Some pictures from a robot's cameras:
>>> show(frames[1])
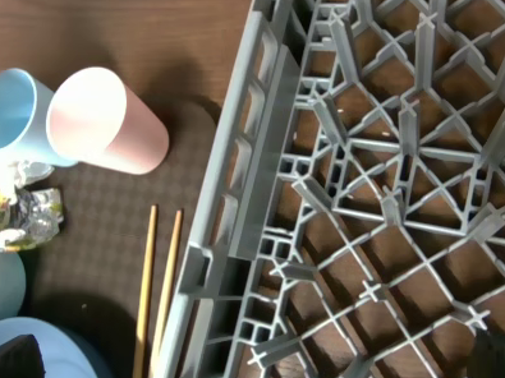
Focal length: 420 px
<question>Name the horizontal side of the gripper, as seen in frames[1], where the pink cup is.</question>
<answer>Left.</answer>
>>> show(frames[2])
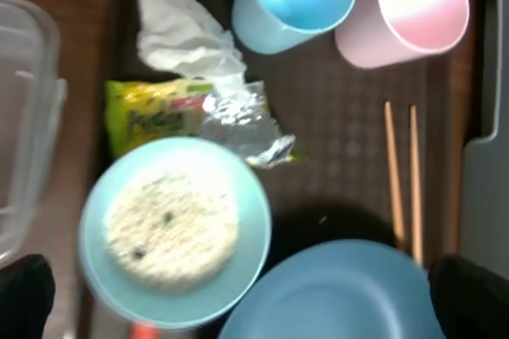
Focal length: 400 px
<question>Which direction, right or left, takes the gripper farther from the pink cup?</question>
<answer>Left.</answer>
